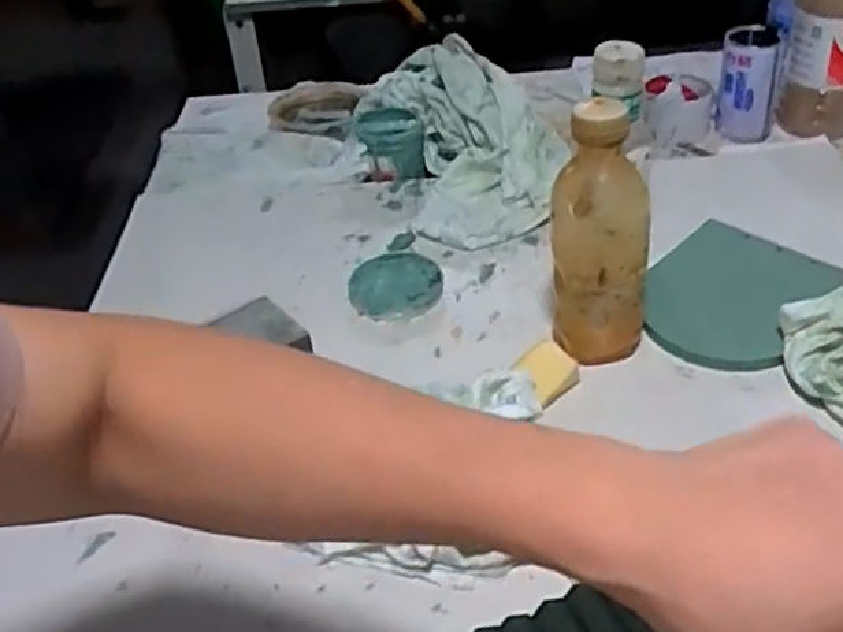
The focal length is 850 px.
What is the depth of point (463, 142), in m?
0.886
